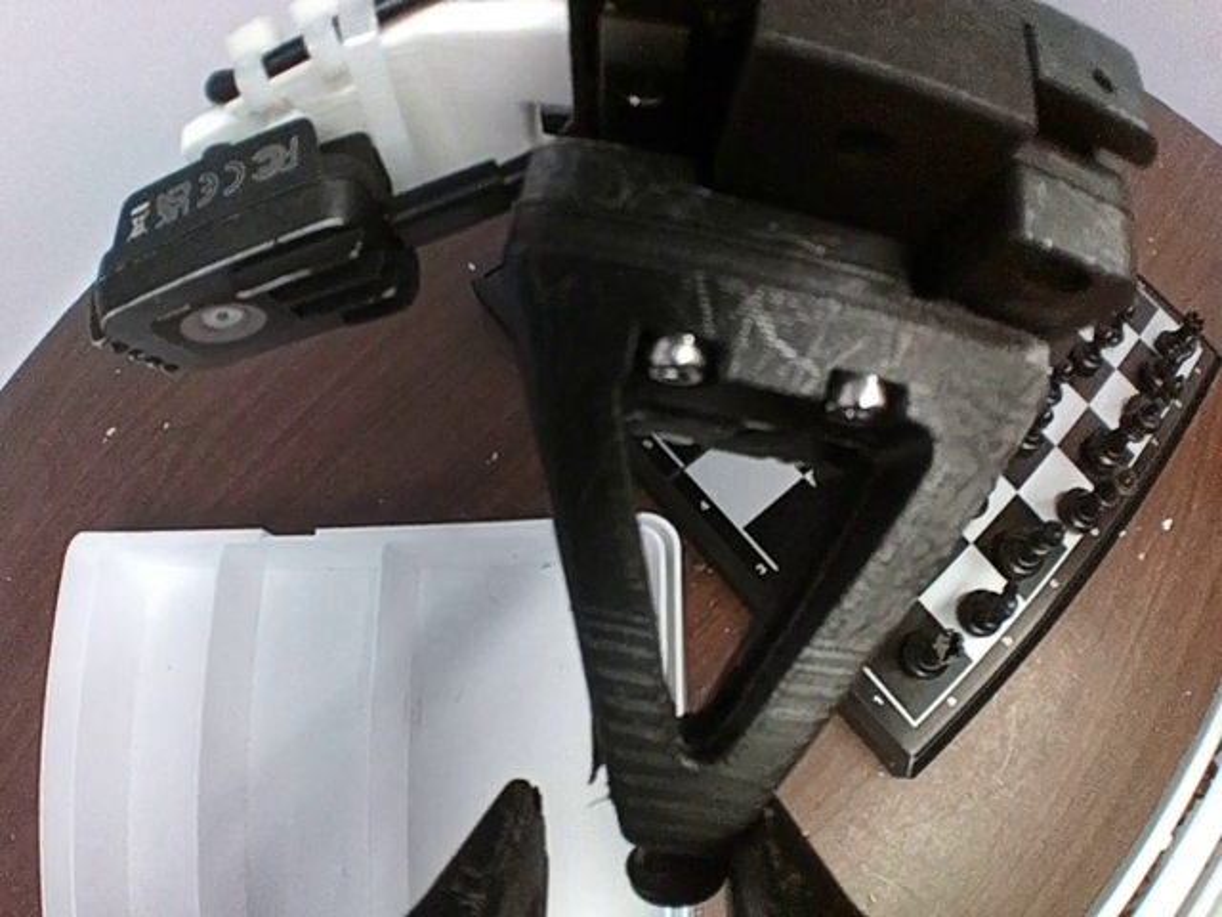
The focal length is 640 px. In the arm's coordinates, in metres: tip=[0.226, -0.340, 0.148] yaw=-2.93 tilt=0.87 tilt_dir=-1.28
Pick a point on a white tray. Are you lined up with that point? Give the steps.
White tray: pixel (291, 717)
Spot straight below the gripper: (634, 810)
Offset right in the picture: about -0.156 m
Offset up in the picture: about 0.015 m
Picture right, in the arm's axes = (cos(yaw), sin(yaw)) = (cos(-2.93), sin(-2.93)) = (-0.978, -0.210)
Picture up, in the arm's axes = (-sin(yaw), cos(yaw)) = (0.210, -0.978)
Move = offset right * picture right + offset up * picture up = -0.156 * (-0.978, -0.210) + 0.015 * (0.210, -0.978) = (0.156, 0.018) m
Target = tip + move = (0.226, -0.340) + (0.156, 0.018) = (0.382, -0.322) m
Distance to move = sqrt(0.156^2 + 0.018^2) = 0.157 m
Lined up (within 0.02 m)? 0.157 >= 0.02, so no
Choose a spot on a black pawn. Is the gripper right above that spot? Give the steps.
Black pawn: pixel (986, 610)
Spot straight below the gripper: (634, 810)
Offset right in the picture: about 0.114 m
Offset up in the picture: about 0.052 m
Picture right, in the arm's axes = (cos(yaw), sin(yaw)) = (cos(-2.93), sin(-2.93)) = (-0.978, -0.210)
Picture up, in the arm's axes = (-sin(yaw), cos(yaw)) = (0.210, -0.978)
Move = offset right * picture right + offset up * picture up = 0.114 * (-0.978, -0.210) + 0.052 * (0.210, -0.978) = (-0.101, -0.075) m
Target = tip + move = (0.226, -0.340) + (-0.101, -0.075) = (0.125, -0.415) m
Distance to move = sqrt((-0.101)^2 + (-0.075)^2) = 0.126 m
Lined up (within 0.02 m)? 0.126 >= 0.02, so no
